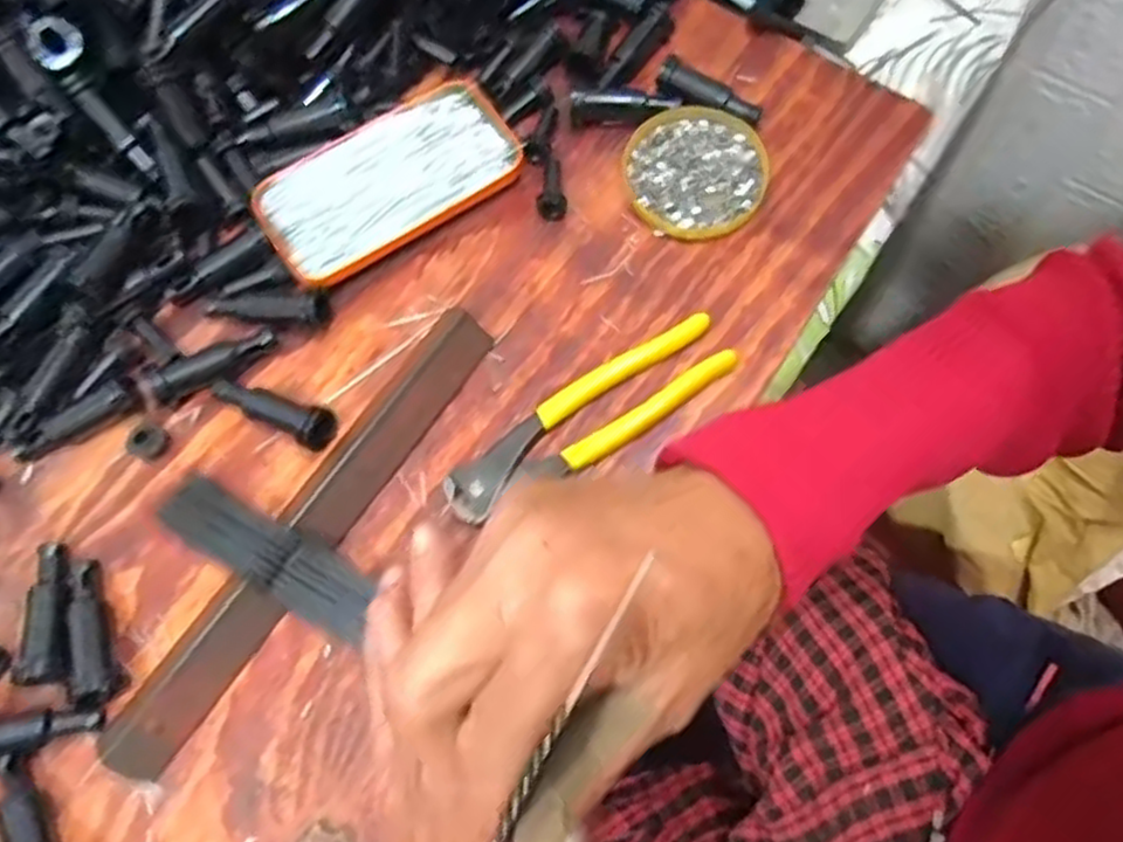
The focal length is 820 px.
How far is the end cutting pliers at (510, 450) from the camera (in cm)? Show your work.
Edges: (456, 518), (701, 311)
Actual size across the line of sight ≈ 16.8 cm
Size in the image = √((701 − 456)² + (518 − 311)²) = 321 px
Depth = focal length × actual size / size in the image = 820 × 16.8 / 321 = 42.9 cm
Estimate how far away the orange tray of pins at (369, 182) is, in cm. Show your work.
Edges: (274, 246), (503, 116)
Actual size across the line of sight ≈ 15.4 cm
Size in the image = √((503 − 274)² + (246 − 116)²) = 263 px
Depth = focal length × actual size / size in the image = 820 × 15.4 / 263 = 48.0 cm
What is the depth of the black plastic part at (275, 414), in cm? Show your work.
Edges: (219, 380), (333, 440)
Actual size across the line of sight ≈ 6.8 cm
Size in the image = √((333 − 219)² + (440 − 380)²) = 129 px
Depth = focal length × actual size / size in the image = 820 × 6.8 / 129 = 43.2 cm
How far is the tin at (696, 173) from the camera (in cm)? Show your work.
Edges: (622, 173), (770, 173)
Actual size across the line of sight ≈ 8.6 cm
Size in the image = 770 − 622 = 148 px
Depth = focal length × actual size / size in the image = 820 × 8.6 / 148 = 47.6 cm
